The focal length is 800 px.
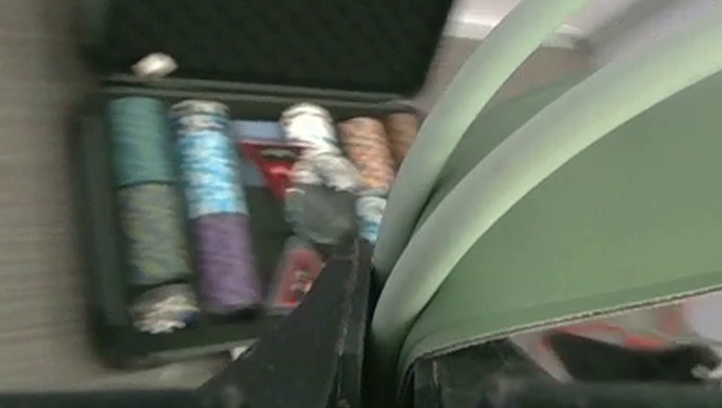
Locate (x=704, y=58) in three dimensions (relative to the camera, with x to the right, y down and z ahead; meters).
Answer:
(0.037, -0.016, 0.083)

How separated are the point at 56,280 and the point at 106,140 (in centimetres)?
10.8

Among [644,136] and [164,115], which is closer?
[644,136]

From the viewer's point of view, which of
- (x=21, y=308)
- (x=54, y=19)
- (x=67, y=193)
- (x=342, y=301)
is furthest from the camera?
(x=54, y=19)

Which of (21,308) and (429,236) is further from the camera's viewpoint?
(21,308)

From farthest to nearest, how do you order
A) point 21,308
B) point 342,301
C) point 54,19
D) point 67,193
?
point 54,19, point 67,193, point 21,308, point 342,301

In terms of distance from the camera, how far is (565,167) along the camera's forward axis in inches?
3.94

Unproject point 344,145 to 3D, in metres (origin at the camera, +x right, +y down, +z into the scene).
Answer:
(-0.014, -0.053, 0.719)

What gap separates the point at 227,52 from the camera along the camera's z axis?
673 millimetres

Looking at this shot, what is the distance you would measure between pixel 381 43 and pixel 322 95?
0.079m

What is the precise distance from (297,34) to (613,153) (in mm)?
623

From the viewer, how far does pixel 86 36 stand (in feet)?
1.952

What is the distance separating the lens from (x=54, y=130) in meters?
0.635

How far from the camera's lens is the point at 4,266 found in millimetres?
582

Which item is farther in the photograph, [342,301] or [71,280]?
[71,280]

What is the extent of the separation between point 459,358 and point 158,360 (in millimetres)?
527

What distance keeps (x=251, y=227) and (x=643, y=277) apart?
56.2cm

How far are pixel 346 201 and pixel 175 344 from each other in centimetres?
19.5

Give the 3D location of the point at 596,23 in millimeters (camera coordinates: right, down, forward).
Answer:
(329, -252, 1089)

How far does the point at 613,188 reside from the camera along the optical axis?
0.097m

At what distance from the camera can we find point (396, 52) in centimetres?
76.7

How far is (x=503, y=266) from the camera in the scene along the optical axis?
0.097 meters

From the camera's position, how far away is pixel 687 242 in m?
0.092
